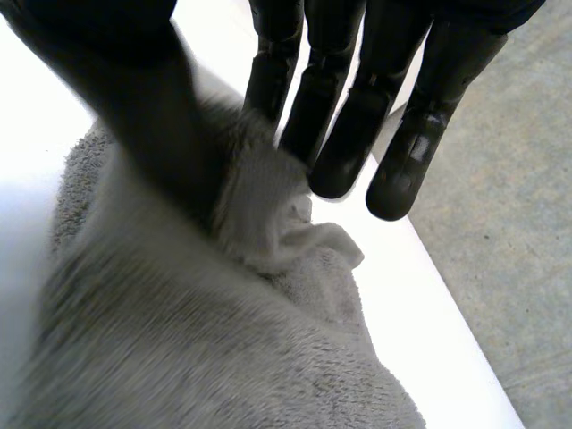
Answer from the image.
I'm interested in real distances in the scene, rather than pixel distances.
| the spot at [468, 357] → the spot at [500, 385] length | 8.6 cm |
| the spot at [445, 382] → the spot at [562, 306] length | 25.1 cm |
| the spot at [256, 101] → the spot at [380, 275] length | 33.9 cm |
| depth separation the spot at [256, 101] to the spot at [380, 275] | 28.5 cm |
